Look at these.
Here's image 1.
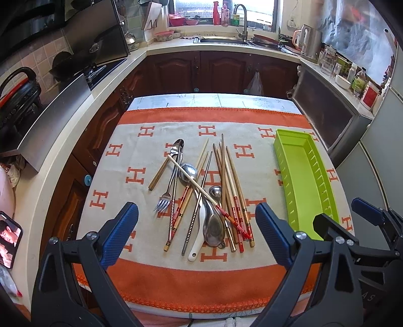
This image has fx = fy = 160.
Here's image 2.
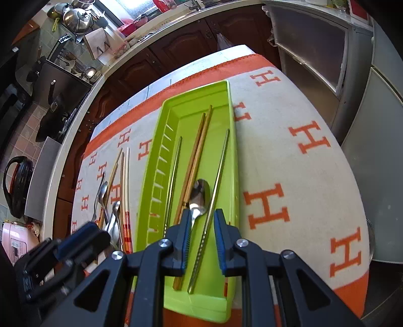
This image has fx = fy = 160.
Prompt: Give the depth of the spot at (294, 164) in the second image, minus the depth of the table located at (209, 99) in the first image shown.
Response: -37.0 centimeters

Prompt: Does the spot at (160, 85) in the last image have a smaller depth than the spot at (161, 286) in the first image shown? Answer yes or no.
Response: no

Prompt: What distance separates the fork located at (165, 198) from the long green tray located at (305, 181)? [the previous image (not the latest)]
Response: 33.1 centimeters

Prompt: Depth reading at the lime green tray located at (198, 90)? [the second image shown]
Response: 22.4 centimeters

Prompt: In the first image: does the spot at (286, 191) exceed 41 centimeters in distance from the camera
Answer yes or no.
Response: no

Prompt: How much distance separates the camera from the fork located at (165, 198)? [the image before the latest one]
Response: 30.4 centimeters

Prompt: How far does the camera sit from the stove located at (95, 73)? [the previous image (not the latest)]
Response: 57.2 centimeters

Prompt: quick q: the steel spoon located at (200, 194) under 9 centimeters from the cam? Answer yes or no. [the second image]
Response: no

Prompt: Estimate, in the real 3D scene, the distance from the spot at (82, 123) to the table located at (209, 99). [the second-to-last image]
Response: 43.4 centimeters

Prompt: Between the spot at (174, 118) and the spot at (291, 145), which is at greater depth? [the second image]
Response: the spot at (174, 118)

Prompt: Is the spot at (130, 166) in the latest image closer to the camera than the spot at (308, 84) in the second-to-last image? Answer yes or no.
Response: yes

